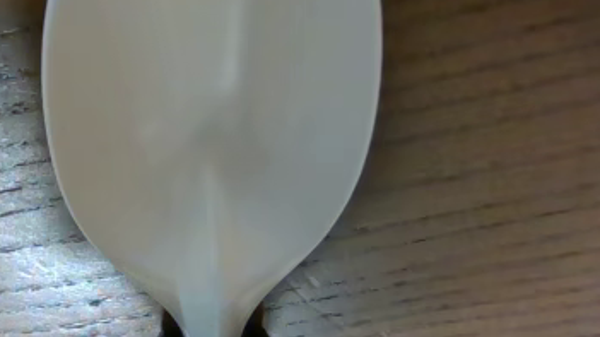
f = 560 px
Q1. Say the depth of the spot at 599,40. No need to be exact.
A1. around 3 inches

Q2. how far away is the spot at 599,40 from the spot at 192,36
No need to be exact.
A2. around 2 inches

Q3. How much distance separates the camera from the spot at 137,55? No need to be exact.
A3. around 3 inches

Q4. Tell me if the spot at 94,16 is nearer to the camera than 1 inch. Return a boolean.
A4. false

Q5. How far from the camera would you say the spot at 28,110 is? No need to be exact.
A5. around 3 inches

Q6. I'd like the distance from the camera to the spot at 212,134. No need to be exact.
A6. around 3 inches

